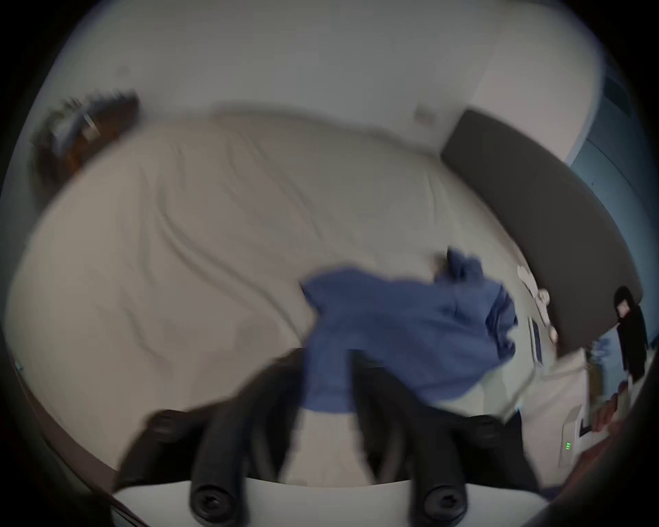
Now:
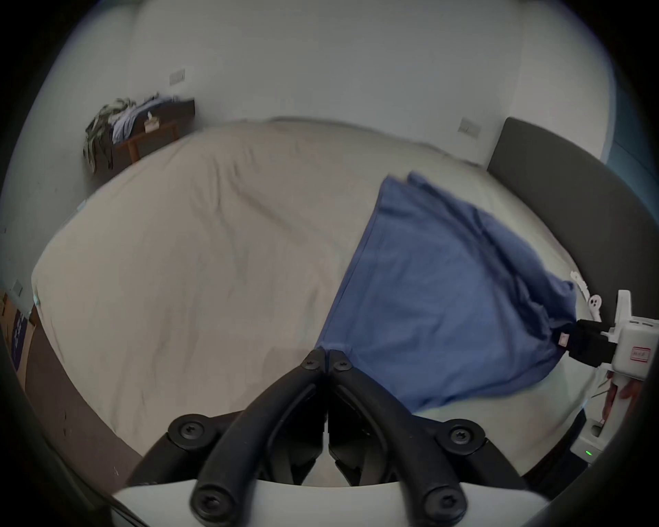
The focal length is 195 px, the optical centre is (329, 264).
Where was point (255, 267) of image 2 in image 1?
[181, 338]
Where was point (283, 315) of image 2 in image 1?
[210, 385]
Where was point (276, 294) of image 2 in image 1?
[202, 365]
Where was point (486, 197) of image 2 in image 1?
[432, 197]
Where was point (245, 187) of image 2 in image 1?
[165, 228]
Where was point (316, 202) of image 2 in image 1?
[232, 246]
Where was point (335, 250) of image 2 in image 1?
[247, 313]
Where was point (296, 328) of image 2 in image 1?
[222, 395]
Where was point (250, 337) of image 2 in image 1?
[191, 403]
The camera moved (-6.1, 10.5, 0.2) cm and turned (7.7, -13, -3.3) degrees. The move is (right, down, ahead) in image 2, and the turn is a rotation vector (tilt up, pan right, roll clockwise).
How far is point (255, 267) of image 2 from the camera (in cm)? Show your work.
In image 1: (181, 338)
Lens distortion: too large to triangulate
Depth by eye ≈ 20.5 cm
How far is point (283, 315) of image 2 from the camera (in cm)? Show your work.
In image 1: (210, 385)
Lens distortion: too large to triangulate
Depth by eye ≈ 17.1 cm
